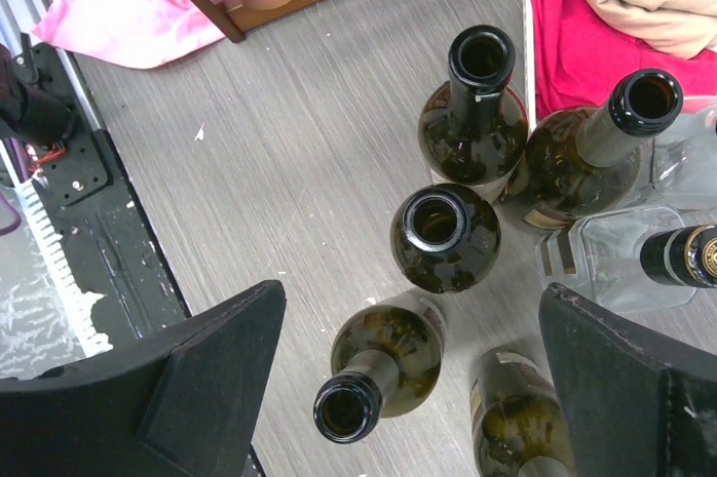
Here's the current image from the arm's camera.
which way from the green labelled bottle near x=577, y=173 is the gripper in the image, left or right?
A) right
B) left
B
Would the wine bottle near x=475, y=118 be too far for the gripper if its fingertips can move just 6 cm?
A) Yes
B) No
A
